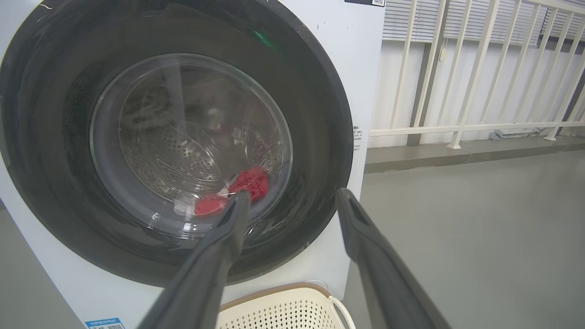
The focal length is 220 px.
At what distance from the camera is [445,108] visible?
60.68 inches

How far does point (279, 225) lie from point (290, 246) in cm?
4.4

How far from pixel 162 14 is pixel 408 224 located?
1.03 metres

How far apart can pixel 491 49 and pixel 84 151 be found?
6.767 ft

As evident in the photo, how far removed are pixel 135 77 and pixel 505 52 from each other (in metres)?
2.02

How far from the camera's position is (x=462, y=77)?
1484 mm

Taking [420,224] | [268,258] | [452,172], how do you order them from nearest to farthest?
1. [268,258]
2. [420,224]
3. [452,172]

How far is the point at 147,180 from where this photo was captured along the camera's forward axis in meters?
0.42

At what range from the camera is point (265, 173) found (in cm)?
45.7

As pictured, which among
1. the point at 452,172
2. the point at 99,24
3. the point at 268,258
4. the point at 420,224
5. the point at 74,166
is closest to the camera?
the point at 99,24

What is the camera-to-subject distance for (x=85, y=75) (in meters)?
0.27

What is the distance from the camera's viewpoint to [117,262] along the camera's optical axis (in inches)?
13.64

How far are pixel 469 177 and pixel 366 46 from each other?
132.8cm

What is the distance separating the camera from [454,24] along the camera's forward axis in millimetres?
1330

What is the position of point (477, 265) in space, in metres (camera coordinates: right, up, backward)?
(0.620, -0.353, -0.718)

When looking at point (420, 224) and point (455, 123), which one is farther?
point (455, 123)

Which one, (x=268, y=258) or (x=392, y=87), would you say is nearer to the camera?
(x=268, y=258)

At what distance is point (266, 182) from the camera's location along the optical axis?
454mm

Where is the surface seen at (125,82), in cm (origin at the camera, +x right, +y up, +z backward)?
(-23.7, 11.0, -30.5)

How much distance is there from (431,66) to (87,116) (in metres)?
1.75

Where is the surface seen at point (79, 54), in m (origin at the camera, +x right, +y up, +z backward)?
(-0.252, 0.126, -0.246)

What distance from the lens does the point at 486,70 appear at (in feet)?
4.78

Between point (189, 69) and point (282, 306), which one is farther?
point (282, 306)
